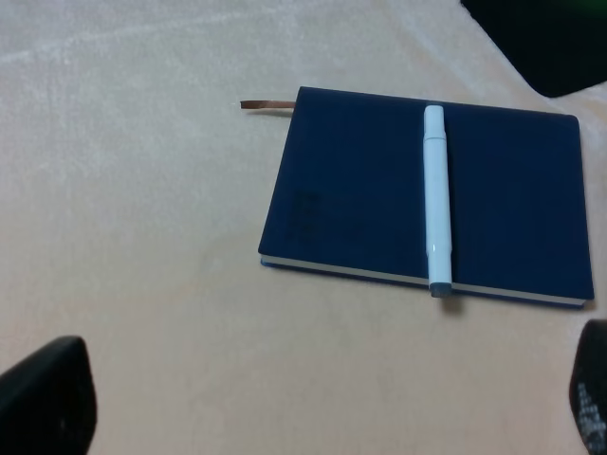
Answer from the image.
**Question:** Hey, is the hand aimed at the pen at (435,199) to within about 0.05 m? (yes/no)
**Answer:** no

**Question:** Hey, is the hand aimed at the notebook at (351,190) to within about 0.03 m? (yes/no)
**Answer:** no

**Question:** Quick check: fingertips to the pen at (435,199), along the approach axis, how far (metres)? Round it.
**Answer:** 0.25

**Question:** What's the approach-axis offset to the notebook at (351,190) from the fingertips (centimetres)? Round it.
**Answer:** 27

